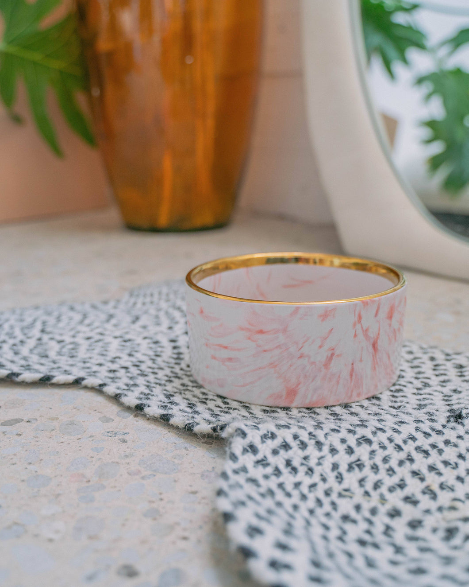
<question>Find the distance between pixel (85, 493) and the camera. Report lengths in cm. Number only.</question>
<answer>51.0</answer>
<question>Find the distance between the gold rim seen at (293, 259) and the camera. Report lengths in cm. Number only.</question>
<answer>67.5</answer>
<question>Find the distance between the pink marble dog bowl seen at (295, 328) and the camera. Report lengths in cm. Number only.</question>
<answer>56.1</answer>
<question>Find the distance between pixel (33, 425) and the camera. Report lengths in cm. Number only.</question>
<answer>58.3</answer>
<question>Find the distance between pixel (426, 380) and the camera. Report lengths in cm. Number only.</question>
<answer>63.4</answer>
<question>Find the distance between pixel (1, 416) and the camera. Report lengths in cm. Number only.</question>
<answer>59.4</answer>
